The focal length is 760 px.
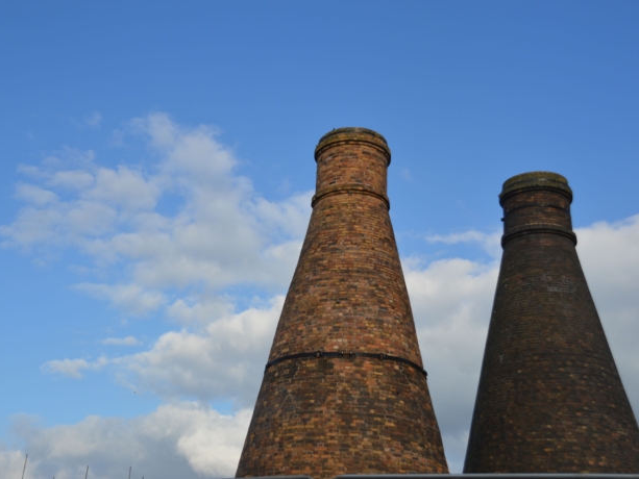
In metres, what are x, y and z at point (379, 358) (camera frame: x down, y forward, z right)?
(2.08, 13.36, 1.06)

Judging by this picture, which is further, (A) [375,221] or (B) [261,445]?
(A) [375,221]

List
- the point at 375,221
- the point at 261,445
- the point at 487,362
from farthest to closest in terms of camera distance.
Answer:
the point at 487,362 > the point at 375,221 > the point at 261,445

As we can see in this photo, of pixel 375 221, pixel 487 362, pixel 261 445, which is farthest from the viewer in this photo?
pixel 487 362

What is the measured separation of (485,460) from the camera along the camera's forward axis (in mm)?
17101

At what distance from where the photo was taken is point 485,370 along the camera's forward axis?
18.5m

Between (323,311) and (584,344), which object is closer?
(323,311)

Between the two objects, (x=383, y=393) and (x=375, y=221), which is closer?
(x=383, y=393)

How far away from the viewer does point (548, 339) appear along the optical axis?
17335 millimetres

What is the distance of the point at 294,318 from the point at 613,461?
723 centimetres

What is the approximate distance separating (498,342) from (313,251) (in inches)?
236

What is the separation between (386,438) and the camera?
1251 centimetres

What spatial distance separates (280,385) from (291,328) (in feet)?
3.77

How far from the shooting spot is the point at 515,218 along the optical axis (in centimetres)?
1961

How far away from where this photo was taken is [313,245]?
15.1 metres

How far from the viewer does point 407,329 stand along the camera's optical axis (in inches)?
562

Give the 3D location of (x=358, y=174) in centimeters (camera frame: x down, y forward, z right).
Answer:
(-134, 1575, 79)

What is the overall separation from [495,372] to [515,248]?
3275 mm

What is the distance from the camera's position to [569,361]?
16885mm

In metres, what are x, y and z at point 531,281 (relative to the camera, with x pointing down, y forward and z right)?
(1.02, 18.49, 5.10)

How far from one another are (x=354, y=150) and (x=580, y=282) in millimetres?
6710

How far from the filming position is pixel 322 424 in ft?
41.2

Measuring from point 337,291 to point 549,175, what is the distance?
820cm
